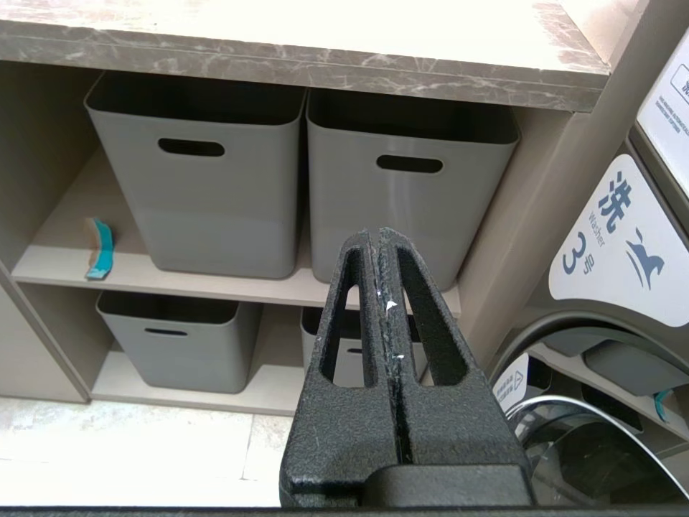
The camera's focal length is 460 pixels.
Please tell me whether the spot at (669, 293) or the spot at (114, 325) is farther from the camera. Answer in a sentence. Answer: The spot at (114, 325), it's more distant.
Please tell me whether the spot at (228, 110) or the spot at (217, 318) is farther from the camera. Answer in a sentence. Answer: The spot at (217, 318), it's more distant.
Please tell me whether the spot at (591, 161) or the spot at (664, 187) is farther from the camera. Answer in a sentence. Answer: The spot at (591, 161), it's more distant.
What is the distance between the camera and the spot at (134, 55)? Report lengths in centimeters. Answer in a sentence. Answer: It's 40.7 cm away.
